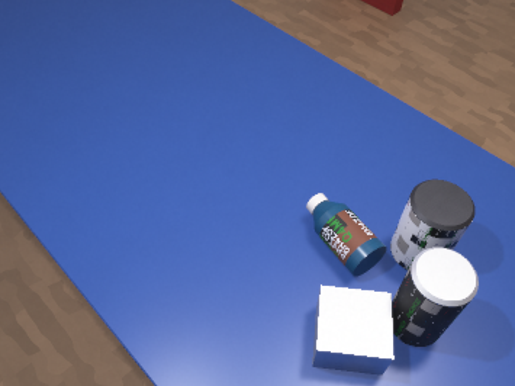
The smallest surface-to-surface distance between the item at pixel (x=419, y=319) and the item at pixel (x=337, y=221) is 5.0 cm.
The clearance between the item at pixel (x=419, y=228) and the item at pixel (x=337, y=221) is 1.6 cm.
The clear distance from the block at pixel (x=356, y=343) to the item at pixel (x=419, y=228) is 7.1 cm.
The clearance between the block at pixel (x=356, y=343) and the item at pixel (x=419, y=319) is 0.6 cm.
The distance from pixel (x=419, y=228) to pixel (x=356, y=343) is 14.9 cm.
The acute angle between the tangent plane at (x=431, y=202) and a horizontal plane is 0 deg.
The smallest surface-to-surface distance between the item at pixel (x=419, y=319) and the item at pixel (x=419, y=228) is 3.1 cm.
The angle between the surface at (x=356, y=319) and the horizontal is 0 deg.
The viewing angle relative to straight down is 38 deg.
